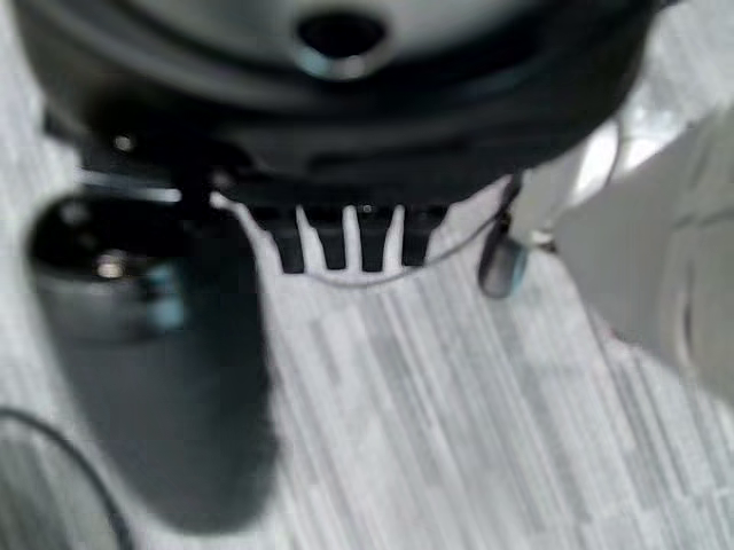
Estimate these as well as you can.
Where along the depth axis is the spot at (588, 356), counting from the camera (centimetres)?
Its depth is about 57.3cm.
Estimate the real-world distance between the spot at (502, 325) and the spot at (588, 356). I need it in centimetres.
I get 14.4cm.
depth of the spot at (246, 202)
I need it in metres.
The spot at (246, 202) sits about 0.078m away.
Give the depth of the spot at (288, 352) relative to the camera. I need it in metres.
Maybe 0.679m.
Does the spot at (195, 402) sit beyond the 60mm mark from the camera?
Yes.
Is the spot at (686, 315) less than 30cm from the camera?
Yes.
